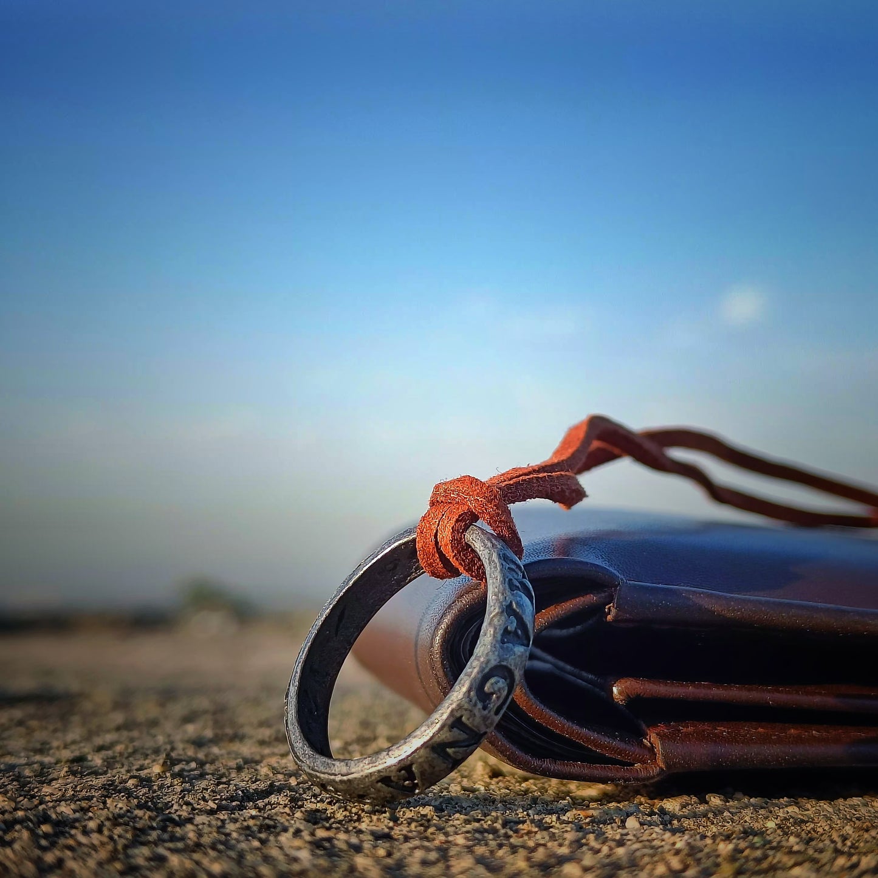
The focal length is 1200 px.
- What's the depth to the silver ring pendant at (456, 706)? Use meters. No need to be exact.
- 0.08 m
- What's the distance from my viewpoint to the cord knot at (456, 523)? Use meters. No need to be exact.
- 0.09 m
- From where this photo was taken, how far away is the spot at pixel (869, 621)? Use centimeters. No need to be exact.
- 10 cm
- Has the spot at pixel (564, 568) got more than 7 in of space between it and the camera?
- Nope
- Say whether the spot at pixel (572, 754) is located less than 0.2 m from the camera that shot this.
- Yep
